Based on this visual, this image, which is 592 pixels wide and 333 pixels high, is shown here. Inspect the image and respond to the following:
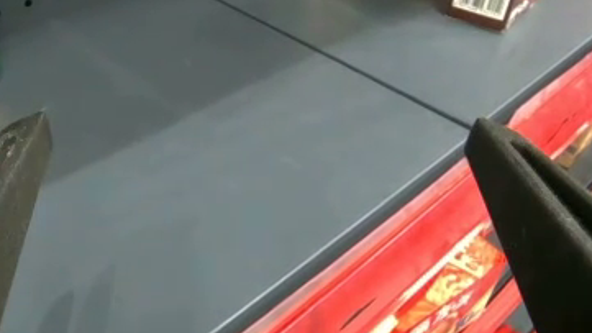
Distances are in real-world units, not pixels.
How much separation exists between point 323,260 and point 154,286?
8.9 centimetres

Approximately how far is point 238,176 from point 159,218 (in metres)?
0.055

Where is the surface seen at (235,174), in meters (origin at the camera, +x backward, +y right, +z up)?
(-0.319, -0.037, -0.005)

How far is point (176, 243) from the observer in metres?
0.280

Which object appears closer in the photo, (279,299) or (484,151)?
(484,151)

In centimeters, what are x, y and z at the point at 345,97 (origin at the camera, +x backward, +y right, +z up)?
(-38.9, 3.3, 4.9)

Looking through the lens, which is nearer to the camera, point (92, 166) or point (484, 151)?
point (484, 151)

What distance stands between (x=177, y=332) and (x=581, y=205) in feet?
0.637

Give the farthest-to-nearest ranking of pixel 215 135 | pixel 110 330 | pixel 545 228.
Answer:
pixel 215 135
pixel 110 330
pixel 545 228

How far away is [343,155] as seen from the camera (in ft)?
1.131

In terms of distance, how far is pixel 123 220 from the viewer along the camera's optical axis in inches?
11.27

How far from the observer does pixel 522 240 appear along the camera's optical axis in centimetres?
10.8

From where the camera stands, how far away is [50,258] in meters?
0.265

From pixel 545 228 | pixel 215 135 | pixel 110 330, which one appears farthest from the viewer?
pixel 215 135

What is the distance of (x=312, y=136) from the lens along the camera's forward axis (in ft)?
1.158

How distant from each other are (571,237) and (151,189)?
24.5 centimetres

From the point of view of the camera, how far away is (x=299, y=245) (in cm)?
29.0

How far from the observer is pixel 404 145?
35.9cm

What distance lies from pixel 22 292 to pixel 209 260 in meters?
0.095

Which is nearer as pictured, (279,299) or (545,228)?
(545,228)

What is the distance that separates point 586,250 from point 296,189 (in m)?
0.230

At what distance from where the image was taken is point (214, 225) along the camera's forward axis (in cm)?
29.2

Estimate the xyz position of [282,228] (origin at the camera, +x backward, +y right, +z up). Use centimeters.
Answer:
(-29.6, -0.8, -3.4)
